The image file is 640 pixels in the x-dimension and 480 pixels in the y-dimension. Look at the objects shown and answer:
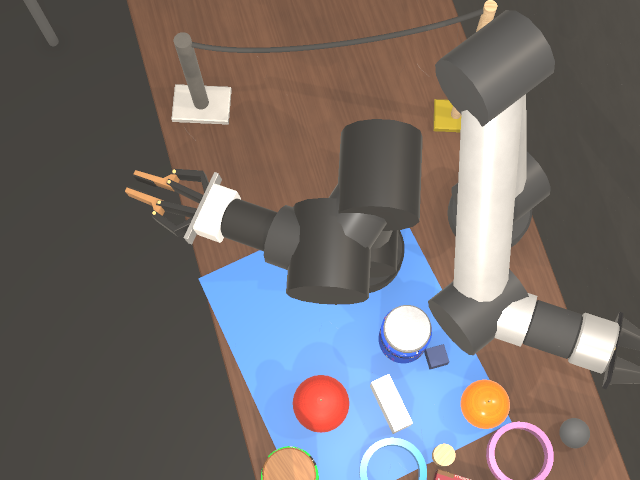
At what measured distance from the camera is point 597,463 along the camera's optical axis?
1.415 meters

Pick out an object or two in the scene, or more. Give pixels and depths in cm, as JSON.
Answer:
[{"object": "jar", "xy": [405, 334], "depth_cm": 137.1}, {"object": "cylinder", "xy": [443, 455], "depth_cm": 139.3}]

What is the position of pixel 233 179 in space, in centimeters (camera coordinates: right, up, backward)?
(-13.6, 9.5, -153.8)

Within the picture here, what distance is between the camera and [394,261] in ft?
4.469

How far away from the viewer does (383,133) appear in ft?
3.688

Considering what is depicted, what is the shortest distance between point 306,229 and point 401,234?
1.197 feet

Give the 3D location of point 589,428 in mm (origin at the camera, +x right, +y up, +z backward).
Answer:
(394, -276, -1429)

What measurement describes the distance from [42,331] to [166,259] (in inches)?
13.88

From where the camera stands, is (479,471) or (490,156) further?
(479,471)

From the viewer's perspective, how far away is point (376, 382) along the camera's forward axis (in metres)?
1.403

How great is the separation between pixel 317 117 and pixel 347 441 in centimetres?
51.2

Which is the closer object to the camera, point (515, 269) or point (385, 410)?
point (385, 410)

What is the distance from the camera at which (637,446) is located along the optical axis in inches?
80.03

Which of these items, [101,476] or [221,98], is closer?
[221,98]

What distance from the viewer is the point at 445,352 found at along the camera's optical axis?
1431 mm

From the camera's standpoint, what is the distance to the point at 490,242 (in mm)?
1250

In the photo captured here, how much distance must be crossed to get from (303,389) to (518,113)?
494mm

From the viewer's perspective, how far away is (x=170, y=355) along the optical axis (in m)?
2.411
